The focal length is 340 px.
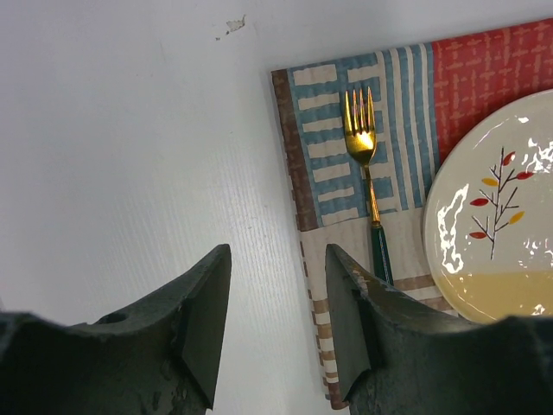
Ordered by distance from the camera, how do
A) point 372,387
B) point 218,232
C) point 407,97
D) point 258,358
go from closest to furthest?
point 372,387 < point 407,97 < point 218,232 < point 258,358

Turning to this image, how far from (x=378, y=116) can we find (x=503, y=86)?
9.7 centimetres

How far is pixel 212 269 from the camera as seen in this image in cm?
11.0

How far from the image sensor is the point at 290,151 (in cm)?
26.5

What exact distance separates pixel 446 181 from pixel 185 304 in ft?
0.797

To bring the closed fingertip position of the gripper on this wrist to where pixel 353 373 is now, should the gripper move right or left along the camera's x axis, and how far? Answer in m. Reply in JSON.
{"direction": "right", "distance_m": 0.022}

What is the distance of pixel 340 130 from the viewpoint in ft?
0.879

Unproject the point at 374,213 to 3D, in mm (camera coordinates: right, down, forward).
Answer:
(77, 5, 280)

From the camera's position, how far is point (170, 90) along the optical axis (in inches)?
10.54

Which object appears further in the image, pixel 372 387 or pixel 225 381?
pixel 225 381

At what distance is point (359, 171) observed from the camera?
277 mm

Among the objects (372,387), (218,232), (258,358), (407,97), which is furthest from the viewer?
(258,358)

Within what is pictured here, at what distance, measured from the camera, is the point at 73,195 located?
28.7cm

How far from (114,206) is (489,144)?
310 mm

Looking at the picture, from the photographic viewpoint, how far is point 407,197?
0.917 ft

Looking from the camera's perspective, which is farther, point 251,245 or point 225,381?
point 225,381

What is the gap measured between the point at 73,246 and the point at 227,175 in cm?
15.4

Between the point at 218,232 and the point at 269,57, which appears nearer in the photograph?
the point at 269,57

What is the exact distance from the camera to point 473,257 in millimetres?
280

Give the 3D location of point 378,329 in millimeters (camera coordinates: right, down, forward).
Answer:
(20, 26, 70)

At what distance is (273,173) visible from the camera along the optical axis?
0.917 ft

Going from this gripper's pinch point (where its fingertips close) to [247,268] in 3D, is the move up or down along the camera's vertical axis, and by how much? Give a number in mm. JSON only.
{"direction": "down", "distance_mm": 35}

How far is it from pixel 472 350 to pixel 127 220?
29.5 cm

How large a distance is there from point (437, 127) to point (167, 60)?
220mm

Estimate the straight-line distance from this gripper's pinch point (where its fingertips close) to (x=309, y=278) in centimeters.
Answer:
14.6

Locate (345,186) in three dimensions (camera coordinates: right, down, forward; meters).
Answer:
(0.052, -0.017, 0.277)

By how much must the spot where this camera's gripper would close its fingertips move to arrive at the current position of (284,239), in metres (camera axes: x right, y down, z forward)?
(0.005, 0.009, 0.141)
